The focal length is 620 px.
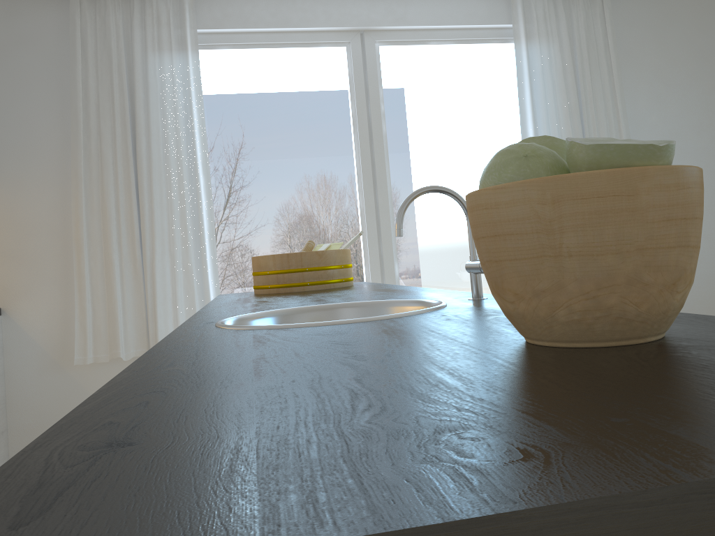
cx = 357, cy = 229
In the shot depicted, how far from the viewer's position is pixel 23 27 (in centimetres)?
344

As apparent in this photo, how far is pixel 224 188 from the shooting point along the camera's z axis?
3.66m

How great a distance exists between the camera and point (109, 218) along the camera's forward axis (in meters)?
3.36

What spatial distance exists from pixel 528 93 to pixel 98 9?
2590 millimetres

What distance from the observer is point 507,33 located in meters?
4.01

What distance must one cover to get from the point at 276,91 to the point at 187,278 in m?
1.24

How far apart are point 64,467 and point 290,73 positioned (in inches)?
144

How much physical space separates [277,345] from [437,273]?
10.5 ft

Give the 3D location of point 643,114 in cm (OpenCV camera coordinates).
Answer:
(188, -75, 407)

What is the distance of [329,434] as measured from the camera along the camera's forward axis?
1.04ft

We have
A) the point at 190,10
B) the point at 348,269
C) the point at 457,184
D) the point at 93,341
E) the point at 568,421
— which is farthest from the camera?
the point at 457,184

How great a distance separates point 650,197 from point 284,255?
5.80 ft

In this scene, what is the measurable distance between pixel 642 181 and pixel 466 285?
11.4ft

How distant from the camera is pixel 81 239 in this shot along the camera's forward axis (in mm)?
3341

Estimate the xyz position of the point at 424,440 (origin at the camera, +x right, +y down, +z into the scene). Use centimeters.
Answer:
(3, 10, 29)

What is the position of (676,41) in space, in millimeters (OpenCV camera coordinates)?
(2139, -1259, 4146)

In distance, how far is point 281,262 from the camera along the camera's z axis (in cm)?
217

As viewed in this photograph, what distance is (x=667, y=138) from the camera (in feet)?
13.4

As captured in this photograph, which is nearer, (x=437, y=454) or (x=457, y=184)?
(x=437, y=454)

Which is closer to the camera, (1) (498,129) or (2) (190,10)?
(2) (190,10)

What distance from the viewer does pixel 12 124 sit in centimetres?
340

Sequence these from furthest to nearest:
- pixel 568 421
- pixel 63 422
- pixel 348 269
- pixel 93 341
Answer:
1. pixel 93 341
2. pixel 348 269
3. pixel 63 422
4. pixel 568 421

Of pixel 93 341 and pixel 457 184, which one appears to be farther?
pixel 457 184
